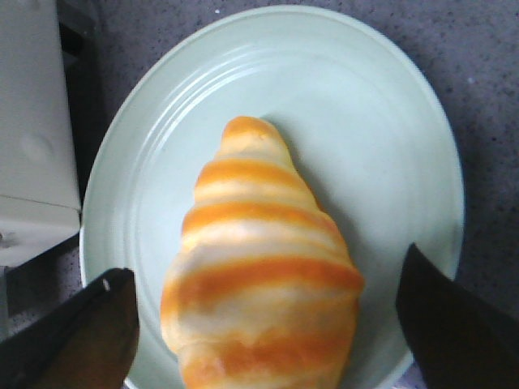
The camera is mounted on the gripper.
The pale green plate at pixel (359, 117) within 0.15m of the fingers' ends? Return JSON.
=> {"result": true}
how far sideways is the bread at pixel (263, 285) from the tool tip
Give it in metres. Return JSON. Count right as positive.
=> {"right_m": -0.001}
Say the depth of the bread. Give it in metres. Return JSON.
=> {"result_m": 0.128}
